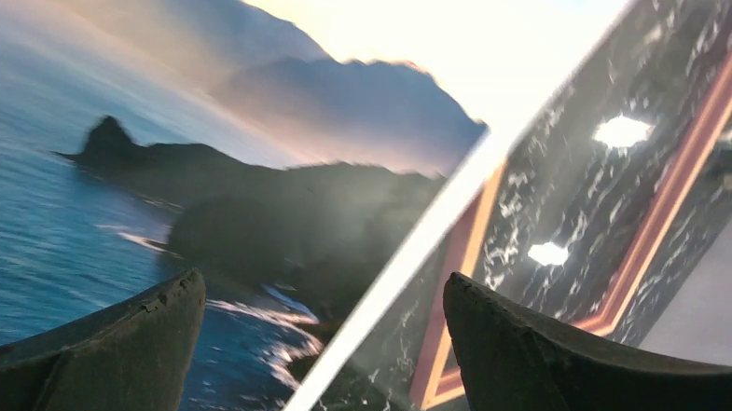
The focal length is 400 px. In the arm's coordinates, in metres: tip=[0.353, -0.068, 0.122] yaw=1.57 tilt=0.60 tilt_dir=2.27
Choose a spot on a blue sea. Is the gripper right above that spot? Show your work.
Blue sea: pixel (47, 258)
Where the gripper would land: (242, 181)
Offset right in the image ≈ -0.103 m
Offset up in the image ≈ -0.023 m
Image right, in the arm's axes = (cos(yaw), sin(yaw)) = (cos(1.57), sin(1.57)) = (0.001, 1.000)
Image up, in the arm's axes = (-sin(yaw), cos(yaw)) = (-1.000, 0.001)
Move = offset right * image right + offset up * image up = -0.103 * (0.001, 1.000) + (-0.023) * (-1.000, 0.001) = (0.023, -0.103) m
Goal = tip + move = (0.353, -0.068) + (0.023, -0.103) = (0.376, -0.171) m
Distance to move = sqrt(0.023^2 + (-0.103)^2) = 0.106 m
Lined up (within 0.02 m)? 0.106 >= 0.02, so no
